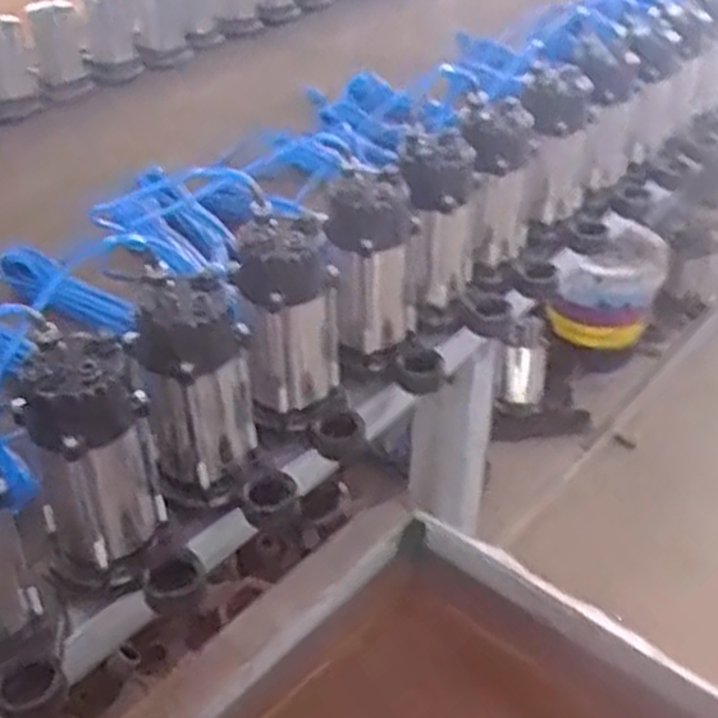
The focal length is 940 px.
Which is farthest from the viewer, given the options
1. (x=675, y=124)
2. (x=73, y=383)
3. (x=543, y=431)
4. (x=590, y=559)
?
(x=543, y=431)

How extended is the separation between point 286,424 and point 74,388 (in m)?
0.332

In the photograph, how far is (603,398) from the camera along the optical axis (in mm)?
2169

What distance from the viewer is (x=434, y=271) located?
3.715 ft

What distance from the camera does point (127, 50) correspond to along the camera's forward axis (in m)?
1.843

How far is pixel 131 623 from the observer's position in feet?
2.878

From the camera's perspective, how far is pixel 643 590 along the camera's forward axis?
1.743 metres

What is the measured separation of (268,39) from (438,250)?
1106mm

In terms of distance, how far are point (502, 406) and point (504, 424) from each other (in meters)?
0.042

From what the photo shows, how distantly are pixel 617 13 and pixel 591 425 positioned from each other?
3.165 feet

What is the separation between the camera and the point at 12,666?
75.6 cm

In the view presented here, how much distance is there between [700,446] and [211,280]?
147.8 cm

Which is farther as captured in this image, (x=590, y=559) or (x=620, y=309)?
(x=620, y=309)

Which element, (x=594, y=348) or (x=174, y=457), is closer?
(x=174, y=457)

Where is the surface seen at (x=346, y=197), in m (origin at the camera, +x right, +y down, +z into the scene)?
(-0.014, -0.173, 1.001)

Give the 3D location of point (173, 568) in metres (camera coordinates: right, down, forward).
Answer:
(-0.166, 0.188, 0.834)

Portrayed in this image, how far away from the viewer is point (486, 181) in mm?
1132

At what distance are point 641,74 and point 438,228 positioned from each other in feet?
1.482

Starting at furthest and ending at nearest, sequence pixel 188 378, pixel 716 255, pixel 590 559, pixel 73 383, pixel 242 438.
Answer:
1. pixel 716 255
2. pixel 590 559
3. pixel 242 438
4. pixel 188 378
5. pixel 73 383

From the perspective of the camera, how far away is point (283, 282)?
0.913 m

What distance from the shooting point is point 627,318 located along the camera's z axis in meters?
2.218

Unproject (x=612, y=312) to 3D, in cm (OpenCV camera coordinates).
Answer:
(58.7, -10.8, 221.7)

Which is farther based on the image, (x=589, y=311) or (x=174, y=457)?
(x=589, y=311)
